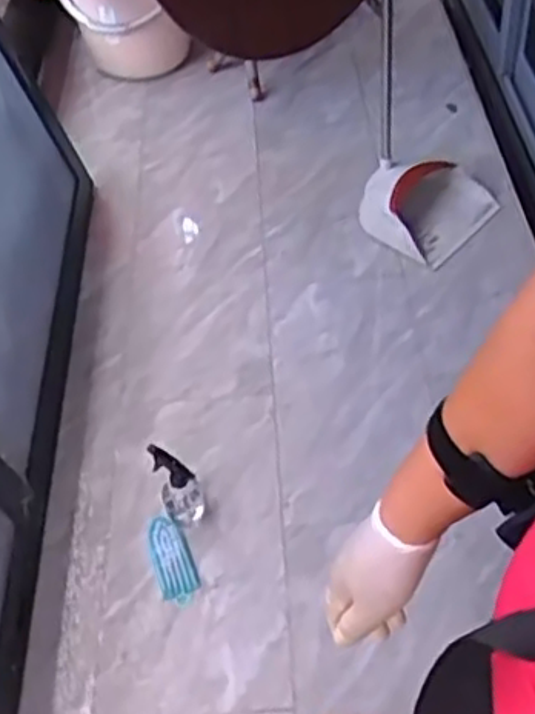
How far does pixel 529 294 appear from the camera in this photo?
472mm

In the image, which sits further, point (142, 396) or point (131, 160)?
point (131, 160)

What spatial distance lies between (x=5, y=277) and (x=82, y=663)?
667mm

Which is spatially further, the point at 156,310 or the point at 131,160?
the point at 131,160

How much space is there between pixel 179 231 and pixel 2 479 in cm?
73.6

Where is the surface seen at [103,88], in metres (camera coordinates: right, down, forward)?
(-0.428, -0.702, 2.261)

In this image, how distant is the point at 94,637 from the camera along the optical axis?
4.333 ft

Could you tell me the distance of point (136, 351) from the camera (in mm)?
1677

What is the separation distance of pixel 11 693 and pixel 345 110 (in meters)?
1.468

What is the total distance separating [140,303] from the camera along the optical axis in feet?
5.739

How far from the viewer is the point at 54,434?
1521mm

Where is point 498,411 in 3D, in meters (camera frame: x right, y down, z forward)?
(0.135, 0.032, 0.507)

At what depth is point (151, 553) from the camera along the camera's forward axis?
140.2cm

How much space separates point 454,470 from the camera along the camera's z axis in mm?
543

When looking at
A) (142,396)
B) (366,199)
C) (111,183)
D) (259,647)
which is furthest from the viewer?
(111,183)

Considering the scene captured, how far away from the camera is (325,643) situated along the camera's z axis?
1.275 meters

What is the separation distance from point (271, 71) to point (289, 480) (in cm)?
122.7

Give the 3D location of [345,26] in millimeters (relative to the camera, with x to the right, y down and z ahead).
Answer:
(213, -904, 2355)

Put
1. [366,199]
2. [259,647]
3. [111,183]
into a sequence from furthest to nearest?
[111,183] → [366,199] → [259,647]

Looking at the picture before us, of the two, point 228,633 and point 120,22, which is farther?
point 120,22

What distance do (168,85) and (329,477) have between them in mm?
1296

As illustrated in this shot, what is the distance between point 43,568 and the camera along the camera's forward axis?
4.565ft

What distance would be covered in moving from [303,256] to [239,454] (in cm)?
47.7
